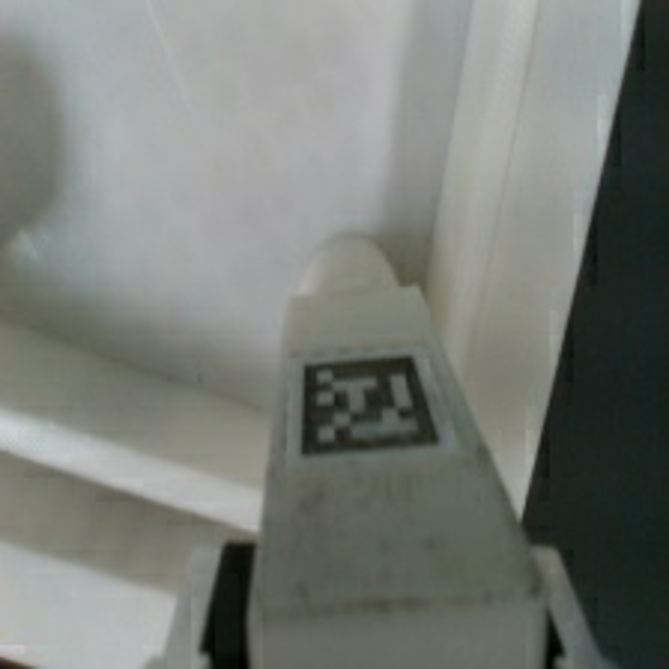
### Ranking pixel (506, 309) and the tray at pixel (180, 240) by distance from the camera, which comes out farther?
The tray at pixel (180, 240) is further away.

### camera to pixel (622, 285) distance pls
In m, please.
Maybe 0.137m.

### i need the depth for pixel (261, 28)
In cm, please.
I'd say 12.0cm.

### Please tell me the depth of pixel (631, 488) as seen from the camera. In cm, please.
It's about 15.0cm away.

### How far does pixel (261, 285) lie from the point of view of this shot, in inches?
5.2in.

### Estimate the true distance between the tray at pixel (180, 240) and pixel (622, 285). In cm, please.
It's about 12.6cm.

